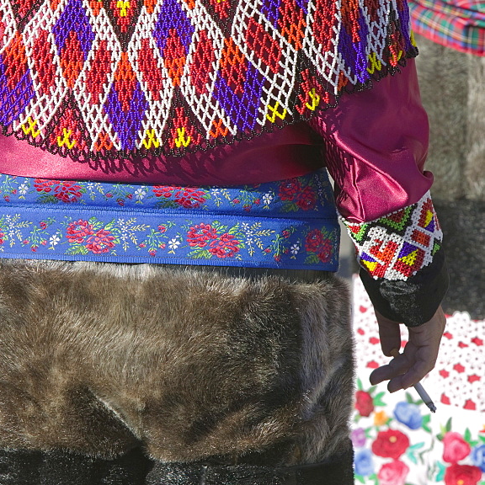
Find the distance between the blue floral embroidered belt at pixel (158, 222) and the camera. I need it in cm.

142.4 cm

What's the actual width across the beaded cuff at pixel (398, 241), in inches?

3.4 in

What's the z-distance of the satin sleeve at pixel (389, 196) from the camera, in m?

1.441 m

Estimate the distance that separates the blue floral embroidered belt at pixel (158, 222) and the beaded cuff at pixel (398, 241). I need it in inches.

9.3 in

